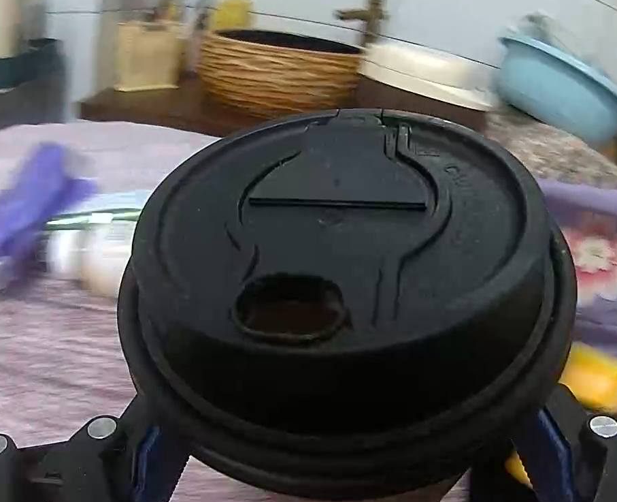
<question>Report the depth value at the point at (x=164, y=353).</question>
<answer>70 millimeters</answer>
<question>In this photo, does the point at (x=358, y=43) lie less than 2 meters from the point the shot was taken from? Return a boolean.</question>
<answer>True</answer>
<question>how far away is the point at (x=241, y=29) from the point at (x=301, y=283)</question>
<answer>1008 millimeters</answer>
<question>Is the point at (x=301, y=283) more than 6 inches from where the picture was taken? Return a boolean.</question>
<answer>False</answer>
